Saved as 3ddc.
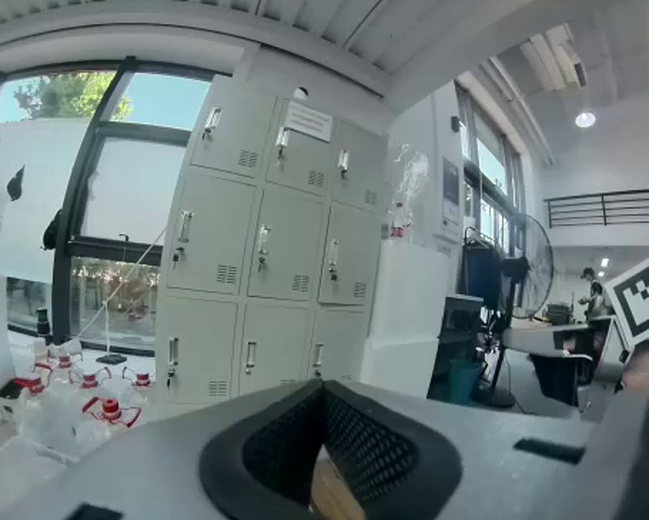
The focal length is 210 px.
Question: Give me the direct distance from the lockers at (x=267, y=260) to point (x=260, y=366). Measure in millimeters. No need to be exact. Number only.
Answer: 430

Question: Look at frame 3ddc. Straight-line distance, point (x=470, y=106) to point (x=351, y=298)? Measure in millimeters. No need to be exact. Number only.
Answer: 4386

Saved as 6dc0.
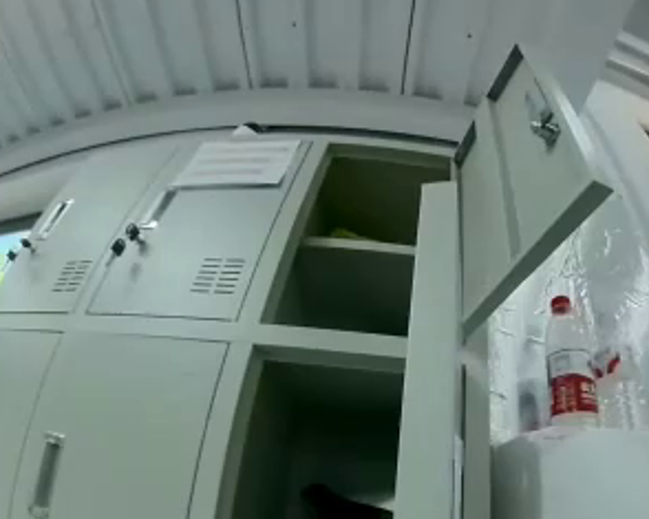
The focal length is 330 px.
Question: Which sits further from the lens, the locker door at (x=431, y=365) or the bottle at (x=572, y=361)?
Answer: bottle

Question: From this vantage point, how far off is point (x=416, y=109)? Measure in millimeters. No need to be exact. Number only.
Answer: 1563

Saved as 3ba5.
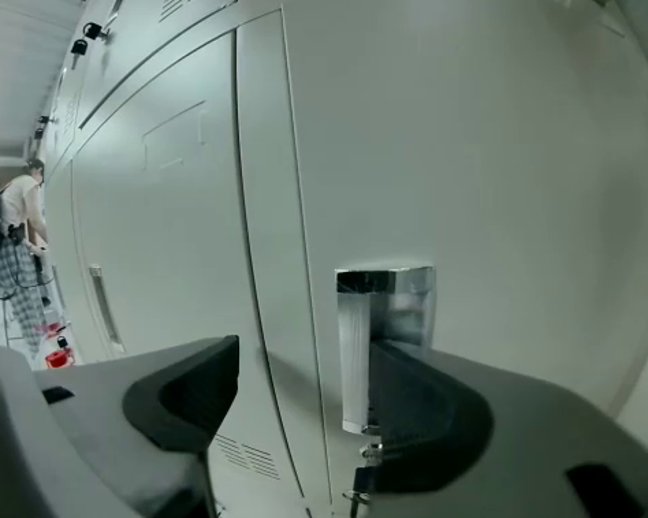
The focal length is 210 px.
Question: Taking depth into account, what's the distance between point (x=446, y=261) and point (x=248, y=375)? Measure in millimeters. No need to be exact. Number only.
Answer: 132

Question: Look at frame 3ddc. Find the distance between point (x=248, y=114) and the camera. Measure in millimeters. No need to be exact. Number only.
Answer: 780

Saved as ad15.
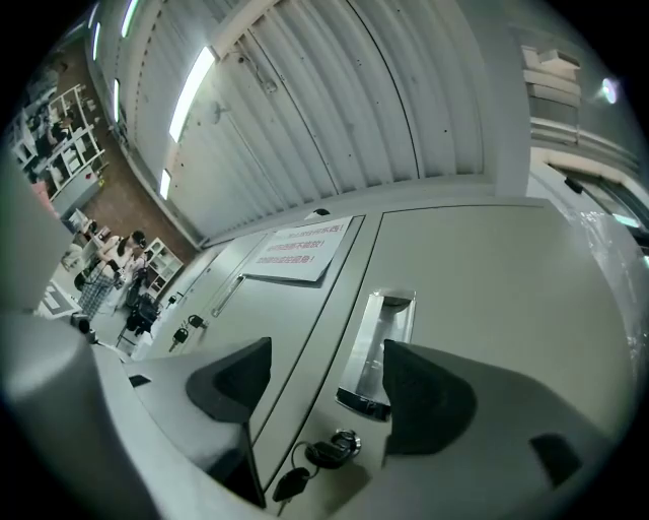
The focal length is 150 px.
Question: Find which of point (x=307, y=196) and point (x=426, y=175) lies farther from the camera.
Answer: point (x=307, y=196)

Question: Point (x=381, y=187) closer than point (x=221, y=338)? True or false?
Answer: false

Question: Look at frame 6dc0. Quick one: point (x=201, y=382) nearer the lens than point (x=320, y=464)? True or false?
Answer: true

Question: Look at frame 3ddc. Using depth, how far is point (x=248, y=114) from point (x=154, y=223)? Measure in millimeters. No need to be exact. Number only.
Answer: 964

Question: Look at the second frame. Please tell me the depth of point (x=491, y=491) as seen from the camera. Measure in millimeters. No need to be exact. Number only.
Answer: 272

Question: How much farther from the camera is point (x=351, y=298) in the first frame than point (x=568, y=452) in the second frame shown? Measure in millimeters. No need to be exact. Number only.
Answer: 752

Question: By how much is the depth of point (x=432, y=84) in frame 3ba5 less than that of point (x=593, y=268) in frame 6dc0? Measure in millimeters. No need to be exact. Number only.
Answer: 464

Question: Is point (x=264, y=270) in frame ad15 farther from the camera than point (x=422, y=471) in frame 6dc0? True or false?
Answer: true

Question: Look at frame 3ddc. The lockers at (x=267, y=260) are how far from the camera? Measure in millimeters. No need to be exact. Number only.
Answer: 814

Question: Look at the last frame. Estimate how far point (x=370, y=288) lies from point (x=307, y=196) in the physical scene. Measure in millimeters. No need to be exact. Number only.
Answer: 1610

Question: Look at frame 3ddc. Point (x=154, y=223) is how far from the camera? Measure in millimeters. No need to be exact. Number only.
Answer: 1193

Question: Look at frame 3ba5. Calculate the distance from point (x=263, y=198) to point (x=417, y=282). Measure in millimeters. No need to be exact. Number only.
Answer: 82

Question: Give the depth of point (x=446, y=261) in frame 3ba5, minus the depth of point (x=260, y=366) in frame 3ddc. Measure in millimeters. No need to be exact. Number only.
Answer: -709

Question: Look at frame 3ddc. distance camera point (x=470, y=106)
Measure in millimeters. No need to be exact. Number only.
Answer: 3041

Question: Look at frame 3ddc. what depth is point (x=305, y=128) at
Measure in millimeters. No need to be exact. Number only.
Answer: 889

